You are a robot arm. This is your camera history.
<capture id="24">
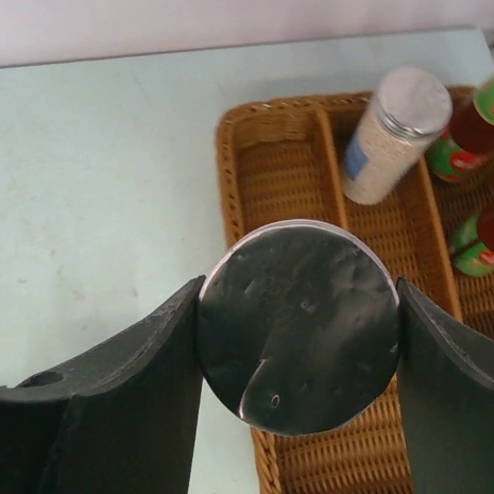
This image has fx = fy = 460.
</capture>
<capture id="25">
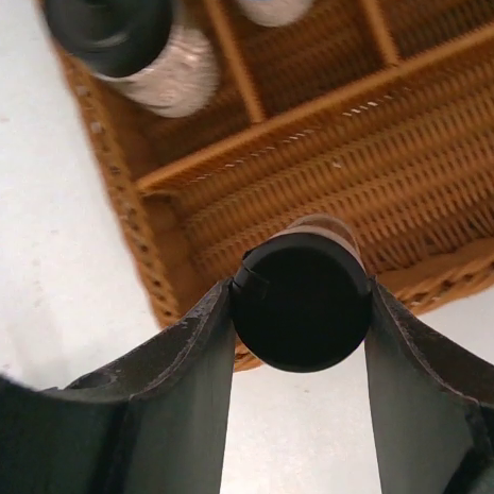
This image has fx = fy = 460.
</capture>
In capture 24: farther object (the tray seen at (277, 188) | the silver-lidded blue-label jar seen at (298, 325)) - the tray
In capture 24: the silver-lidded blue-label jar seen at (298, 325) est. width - 53 mm
